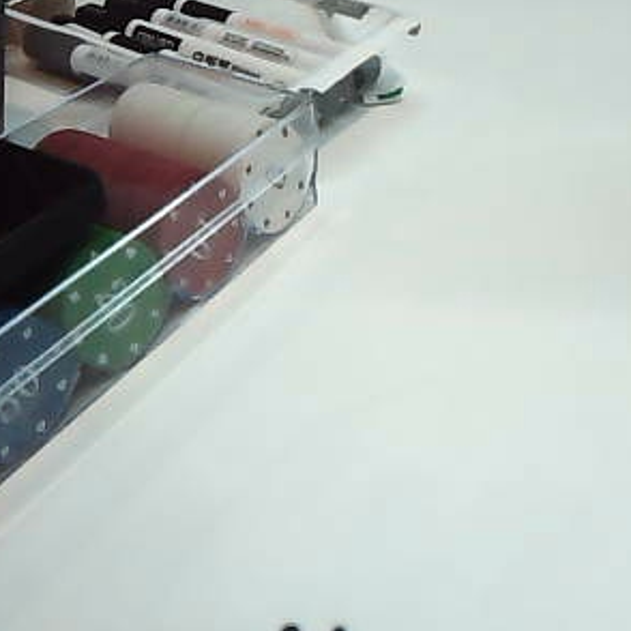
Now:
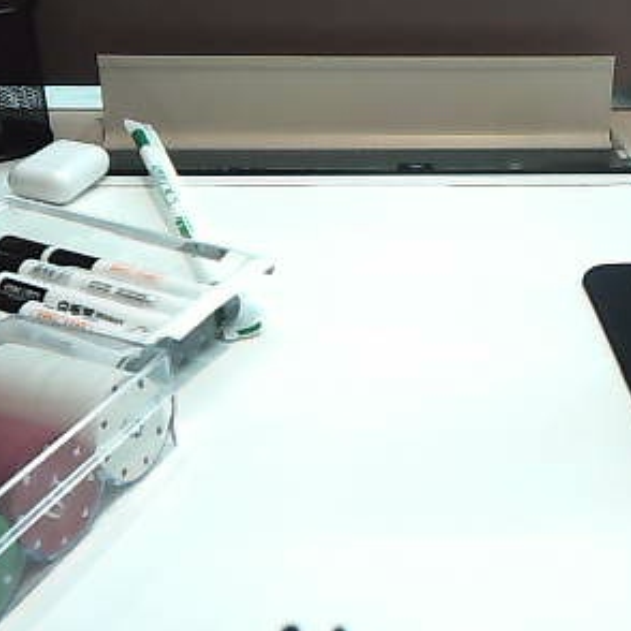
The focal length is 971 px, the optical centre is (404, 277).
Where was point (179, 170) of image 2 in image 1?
out of view
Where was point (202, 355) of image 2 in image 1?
[340, 117]
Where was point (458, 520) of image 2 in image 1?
[616, 298]
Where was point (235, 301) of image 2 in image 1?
[374, 62]
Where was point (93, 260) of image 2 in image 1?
[227, 13]
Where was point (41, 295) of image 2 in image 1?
[176, 44]
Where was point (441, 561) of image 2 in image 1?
[597, 336]
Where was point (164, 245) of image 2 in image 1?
[301, 1]
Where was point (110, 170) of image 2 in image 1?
out of view
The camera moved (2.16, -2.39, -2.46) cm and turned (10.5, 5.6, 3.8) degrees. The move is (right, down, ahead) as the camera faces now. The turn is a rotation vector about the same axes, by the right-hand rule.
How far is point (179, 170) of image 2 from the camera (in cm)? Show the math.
In image 1: out of view, so can't triangulate
Estimated depth ~ 64.1 cm
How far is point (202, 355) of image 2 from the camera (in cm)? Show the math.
In image 1: (340, 117)
Lens distortion: small
Without the rotation = (340, 117) rotated by (-10.5, -5.6, -3.8) degrees = (240, 303)
Parallax in y = 303 - 355 = -52 px
Pixels from centre = 303 - 277 = 26 px
Depth = (focal length * move down - pixels from centre * move ahead) / parallax = (971 * (-2.39) - 26 * (-2.46)) / (-52) = (-2320.69 - (-63.96)) / (-52) = -2256.73 / (-52) = 43.4 cm
